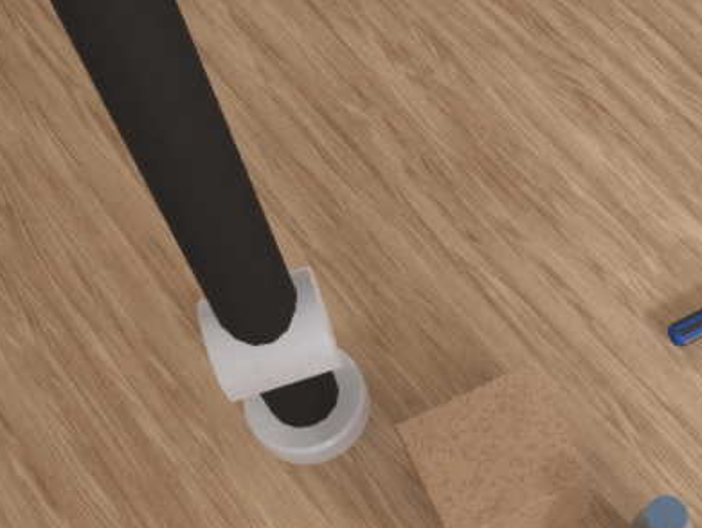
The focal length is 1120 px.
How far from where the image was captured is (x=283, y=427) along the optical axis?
995 millimetres

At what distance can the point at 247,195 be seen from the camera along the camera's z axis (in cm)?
77.0

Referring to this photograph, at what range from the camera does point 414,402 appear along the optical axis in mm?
1023

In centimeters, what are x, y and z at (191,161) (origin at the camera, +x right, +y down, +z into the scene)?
(-9.8, -6.3, 72.0)

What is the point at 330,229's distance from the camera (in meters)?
1.134

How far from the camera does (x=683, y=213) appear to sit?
3.525 feet

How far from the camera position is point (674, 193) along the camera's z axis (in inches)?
42.81

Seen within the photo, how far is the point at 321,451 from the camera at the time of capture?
985 mm

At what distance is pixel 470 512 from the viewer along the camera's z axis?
0.862 metres

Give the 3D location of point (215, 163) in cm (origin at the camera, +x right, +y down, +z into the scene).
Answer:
(-8.5, -6.3, 73.1)

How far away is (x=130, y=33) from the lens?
25.43 inches
